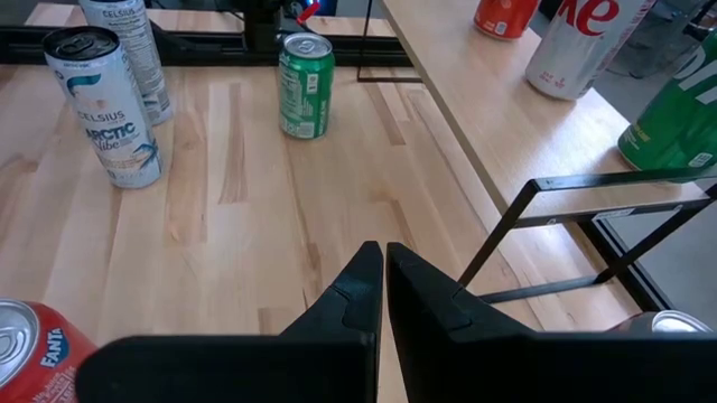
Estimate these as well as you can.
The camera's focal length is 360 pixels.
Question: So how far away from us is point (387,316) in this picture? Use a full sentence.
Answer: From where the picture was taken, point (387,316) is about 13.6 in away.

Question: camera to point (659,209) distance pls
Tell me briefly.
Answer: Along the camera's viewing axis, point (659,209) is 11.7 in out.

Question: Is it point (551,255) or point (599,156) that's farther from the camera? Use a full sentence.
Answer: Between point (599,156) and point (551,255), the one that lies farther from the camera is point (551,255).

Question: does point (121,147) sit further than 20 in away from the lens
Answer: no

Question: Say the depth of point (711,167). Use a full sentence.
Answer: In this image, the depth of point (711,167) is roughly 10.8 in.

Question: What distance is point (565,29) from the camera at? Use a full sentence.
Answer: The distance between the camera and point (565,29) comes out to 12.9 in.

